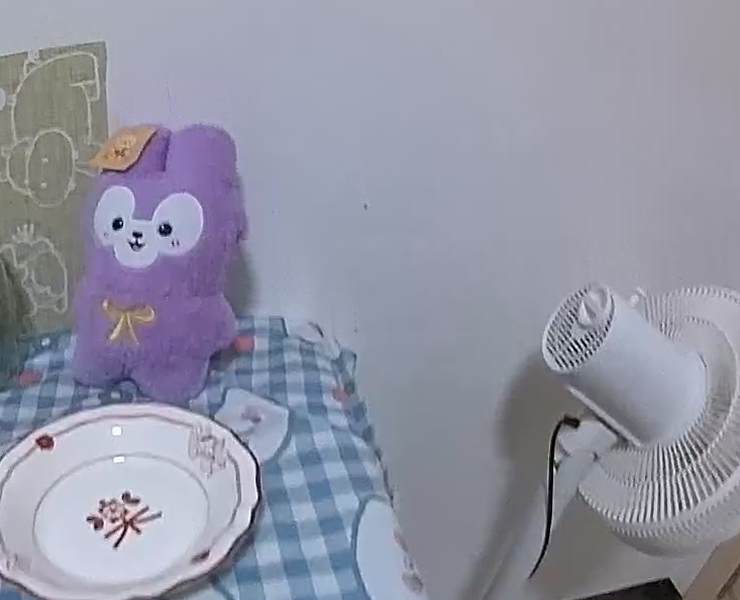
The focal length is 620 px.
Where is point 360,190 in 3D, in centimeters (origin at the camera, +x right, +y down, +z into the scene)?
(-0.6, -10.5, 59.0)

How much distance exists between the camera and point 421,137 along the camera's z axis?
1.917 ft

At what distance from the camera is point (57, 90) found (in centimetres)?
46.3

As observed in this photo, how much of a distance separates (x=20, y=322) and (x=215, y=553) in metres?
0.36

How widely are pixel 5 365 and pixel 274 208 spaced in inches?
10.98

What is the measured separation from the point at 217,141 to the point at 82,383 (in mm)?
231

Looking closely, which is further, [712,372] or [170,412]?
[712,372]

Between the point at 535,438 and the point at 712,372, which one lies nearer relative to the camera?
the point at 712,372

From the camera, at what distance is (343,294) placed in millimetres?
634

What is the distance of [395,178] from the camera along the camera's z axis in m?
0.60

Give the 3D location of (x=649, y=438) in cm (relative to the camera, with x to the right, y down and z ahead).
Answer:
(28.3, 11.6, 56.6)

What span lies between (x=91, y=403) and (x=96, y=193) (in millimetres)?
174

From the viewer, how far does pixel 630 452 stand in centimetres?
59.2

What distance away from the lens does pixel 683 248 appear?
0.74 m

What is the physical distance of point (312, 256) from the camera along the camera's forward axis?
0.60m

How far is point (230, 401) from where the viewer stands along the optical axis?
0.47 m

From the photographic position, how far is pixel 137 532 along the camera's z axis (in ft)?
1.11

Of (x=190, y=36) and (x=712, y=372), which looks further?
(x=712, y=372)

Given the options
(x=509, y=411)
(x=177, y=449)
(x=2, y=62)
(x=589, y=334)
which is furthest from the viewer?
(x=509, y=411)

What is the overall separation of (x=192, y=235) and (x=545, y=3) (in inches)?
16.38

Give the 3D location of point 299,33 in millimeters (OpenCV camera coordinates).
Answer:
(-48, -236, 509)

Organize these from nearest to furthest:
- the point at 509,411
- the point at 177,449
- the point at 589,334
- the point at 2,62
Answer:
the point at 177,449 → the point at 2,62 → the point at 589,334 → the point at 509,411

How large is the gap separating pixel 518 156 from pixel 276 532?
17.64 inches
